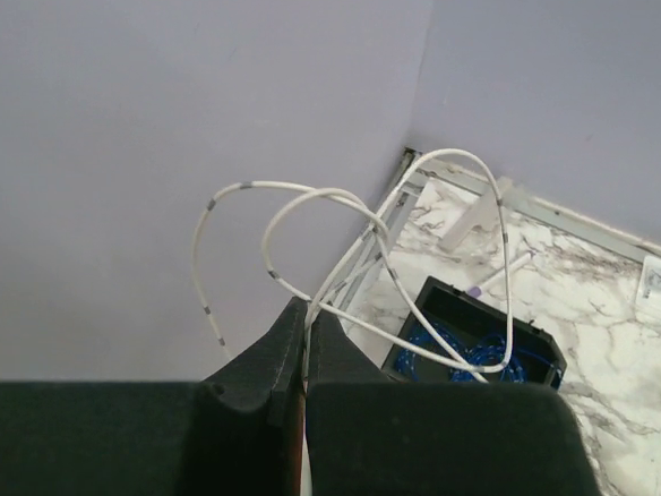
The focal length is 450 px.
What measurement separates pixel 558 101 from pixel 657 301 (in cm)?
28.7

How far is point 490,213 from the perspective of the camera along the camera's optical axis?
23.61 inches

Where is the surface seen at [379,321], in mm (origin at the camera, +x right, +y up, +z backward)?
(61, -91, -549)

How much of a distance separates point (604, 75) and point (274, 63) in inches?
14.71

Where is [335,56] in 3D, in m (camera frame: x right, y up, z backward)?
(0.003, 0.131, -0.302)

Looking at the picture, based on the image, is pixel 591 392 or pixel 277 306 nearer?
pixel 277 306

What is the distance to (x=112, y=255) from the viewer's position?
0.186 meters

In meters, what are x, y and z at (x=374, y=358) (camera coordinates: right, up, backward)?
(0.051, -0.130, -0.520)

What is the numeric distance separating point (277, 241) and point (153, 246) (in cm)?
16.0

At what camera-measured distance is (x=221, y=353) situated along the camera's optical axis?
0.350 metres

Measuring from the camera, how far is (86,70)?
0.456 ft

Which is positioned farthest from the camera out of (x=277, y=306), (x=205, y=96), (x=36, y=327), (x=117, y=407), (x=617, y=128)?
(x=617, y=128)

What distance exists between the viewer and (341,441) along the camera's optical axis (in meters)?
0.031

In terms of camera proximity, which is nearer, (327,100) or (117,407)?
(117,407)

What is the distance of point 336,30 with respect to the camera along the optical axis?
0.286 m

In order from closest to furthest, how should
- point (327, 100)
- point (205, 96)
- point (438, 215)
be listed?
1. point (205, 96)
2. point (327, 100)
3. point (438, 215)

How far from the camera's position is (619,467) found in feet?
1.551

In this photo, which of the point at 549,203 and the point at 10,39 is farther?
the point at 549,203

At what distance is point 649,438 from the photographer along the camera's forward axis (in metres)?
0.485

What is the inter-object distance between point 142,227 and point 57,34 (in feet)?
0.286

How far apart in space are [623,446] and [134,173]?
0.562 metres

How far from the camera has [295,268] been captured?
438mm

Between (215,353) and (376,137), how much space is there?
11.52 inches
